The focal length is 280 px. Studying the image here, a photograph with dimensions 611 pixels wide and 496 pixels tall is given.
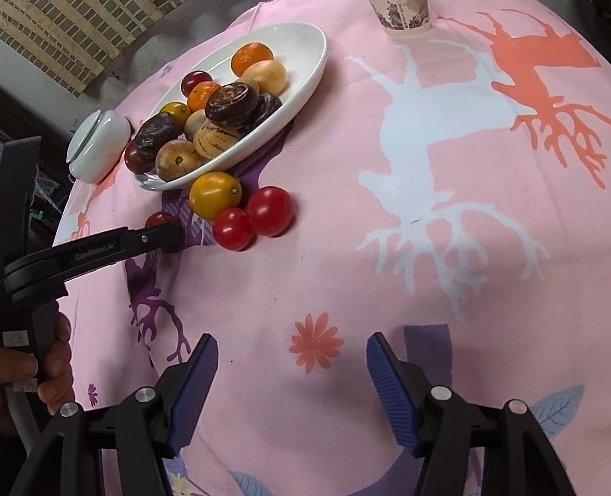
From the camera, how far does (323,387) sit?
0.140 metres

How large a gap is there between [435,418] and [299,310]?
108mm

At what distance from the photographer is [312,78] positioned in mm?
189

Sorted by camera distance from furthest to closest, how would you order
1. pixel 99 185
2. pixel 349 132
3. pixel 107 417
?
pixel 99 185 → pixel 349 132 → pixel 107 417

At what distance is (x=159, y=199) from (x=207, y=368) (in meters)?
0.228

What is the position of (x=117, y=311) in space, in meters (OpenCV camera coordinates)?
(-0.197, 0.064, 0.243)

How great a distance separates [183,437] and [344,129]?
207 mm

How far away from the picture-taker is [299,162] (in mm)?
202

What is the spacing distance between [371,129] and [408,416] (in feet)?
0.589

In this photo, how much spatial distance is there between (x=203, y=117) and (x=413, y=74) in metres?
0.191

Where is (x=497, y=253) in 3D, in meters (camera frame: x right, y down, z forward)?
(0.101, 0.001, 0.124)

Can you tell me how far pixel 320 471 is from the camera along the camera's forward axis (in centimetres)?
12.0

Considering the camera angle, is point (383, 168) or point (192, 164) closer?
point (383, 168)

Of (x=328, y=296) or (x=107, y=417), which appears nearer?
(x=107, y=417)

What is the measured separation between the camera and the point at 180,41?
0.746 metres

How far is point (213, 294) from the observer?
7.66 inches

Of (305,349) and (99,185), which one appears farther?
(99,185)

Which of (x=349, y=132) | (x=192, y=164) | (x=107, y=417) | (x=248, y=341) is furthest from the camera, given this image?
(x=192, y=164)

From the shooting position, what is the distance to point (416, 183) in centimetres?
15.9

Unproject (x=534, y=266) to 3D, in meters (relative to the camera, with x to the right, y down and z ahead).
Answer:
(0.120, 0.007, 0.111)

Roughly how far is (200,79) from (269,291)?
28.4 centimetres

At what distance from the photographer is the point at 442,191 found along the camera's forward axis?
15.0cm

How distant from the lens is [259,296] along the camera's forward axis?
179 mm
